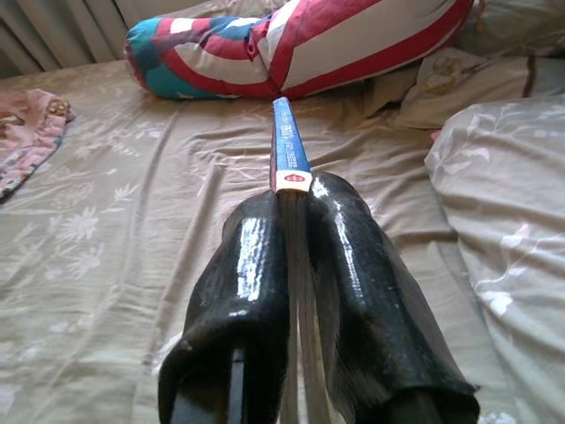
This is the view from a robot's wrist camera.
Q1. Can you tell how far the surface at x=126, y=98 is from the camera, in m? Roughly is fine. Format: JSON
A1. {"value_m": 1.11}

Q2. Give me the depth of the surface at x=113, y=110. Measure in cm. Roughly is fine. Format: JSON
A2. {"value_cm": 106}

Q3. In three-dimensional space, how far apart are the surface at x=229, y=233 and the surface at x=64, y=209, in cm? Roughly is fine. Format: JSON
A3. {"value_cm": 79}

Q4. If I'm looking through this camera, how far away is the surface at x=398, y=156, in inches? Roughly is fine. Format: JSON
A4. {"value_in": 26}

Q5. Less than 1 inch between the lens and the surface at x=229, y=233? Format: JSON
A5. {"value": false}

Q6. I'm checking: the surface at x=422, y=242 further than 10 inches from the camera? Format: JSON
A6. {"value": true}

